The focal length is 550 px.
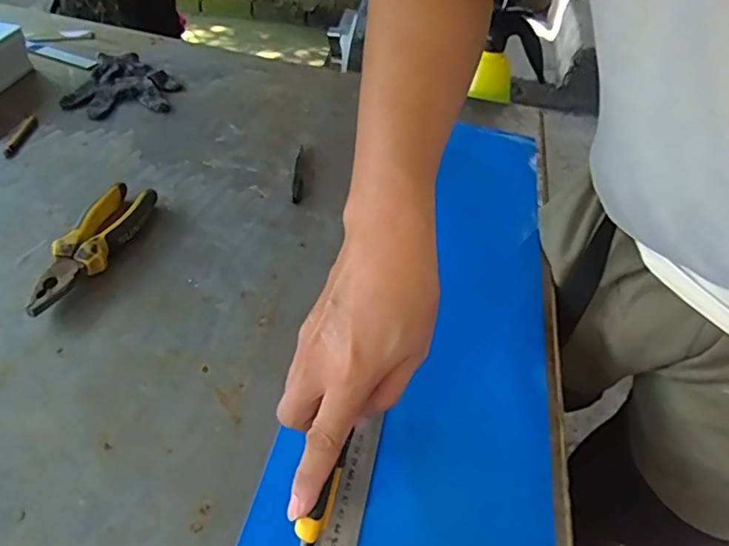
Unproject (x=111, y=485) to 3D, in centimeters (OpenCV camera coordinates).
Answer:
(-17.3, 14.5, 35.8)

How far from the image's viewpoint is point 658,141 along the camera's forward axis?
0.32 m

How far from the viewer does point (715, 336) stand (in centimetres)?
46.3

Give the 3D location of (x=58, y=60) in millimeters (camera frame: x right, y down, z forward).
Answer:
(-472, -328, 788)

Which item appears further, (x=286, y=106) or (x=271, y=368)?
(x=286, y=106)

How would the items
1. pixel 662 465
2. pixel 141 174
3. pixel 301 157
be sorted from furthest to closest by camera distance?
pixel 301 157, pixel 141 174, pixel 662 465

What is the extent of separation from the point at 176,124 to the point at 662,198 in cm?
57.9

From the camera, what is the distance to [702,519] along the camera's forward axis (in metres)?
0.51

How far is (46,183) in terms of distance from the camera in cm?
57.7

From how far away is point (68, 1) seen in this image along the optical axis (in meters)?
1.58

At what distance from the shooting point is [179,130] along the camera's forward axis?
2.293 feet

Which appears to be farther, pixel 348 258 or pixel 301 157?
pixel 301 157

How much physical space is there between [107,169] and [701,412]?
0.64 m

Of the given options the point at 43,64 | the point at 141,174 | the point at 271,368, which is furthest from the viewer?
the point at 43,64

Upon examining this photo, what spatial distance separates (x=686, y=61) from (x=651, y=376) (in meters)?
0.36

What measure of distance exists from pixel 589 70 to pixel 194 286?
2506 millimetres

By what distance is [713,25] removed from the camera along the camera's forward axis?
0.810 ft

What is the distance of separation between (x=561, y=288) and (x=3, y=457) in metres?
0.51

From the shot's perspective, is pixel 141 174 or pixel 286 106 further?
pixel 286 106

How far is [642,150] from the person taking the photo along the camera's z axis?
343 millimetres

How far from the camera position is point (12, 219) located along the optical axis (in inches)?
20.65

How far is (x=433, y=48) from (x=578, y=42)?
2.57 meters

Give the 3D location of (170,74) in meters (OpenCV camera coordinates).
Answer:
(-0.300, -0.305, 0.807)
